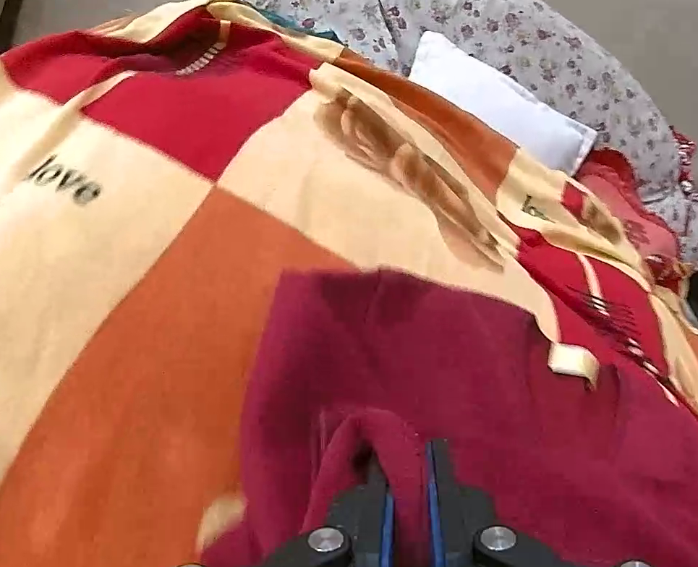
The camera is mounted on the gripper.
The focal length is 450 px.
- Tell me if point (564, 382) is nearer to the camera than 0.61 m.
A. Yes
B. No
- A. Yes
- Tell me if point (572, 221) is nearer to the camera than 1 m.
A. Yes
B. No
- A. Yes
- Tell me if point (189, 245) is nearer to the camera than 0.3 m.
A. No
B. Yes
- B. Yes
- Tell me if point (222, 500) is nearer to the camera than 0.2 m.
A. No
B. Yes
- B. Yes
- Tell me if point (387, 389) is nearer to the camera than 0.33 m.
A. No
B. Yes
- B. Yes
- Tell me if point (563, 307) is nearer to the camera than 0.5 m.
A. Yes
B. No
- A. Yes
